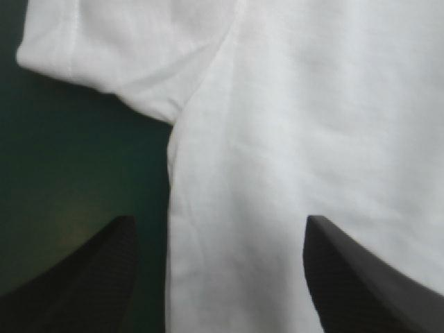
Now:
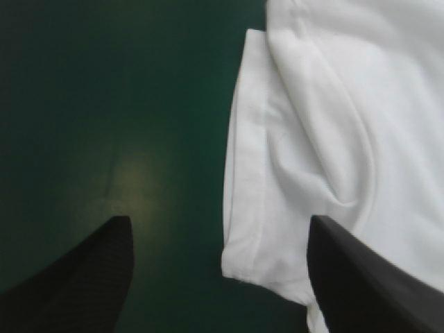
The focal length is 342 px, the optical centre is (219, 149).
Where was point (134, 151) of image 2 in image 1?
out of view
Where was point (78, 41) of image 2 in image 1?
out of view
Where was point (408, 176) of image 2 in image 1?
out of view
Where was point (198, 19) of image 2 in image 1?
out of view
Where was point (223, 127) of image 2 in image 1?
out of view
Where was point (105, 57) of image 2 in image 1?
out of view
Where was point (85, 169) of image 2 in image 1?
out of view
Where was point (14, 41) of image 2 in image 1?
out of view
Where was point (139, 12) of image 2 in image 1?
out of view
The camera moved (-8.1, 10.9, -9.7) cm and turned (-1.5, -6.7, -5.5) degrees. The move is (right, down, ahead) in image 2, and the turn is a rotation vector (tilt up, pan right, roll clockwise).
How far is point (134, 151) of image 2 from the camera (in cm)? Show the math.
In image 1: out of view, so can't triangulate
Depth by eye: about 27.1 cm
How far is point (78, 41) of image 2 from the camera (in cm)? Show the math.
In image 1: out of view, so can't triangulate
Depth by eye: about 28.2 cm
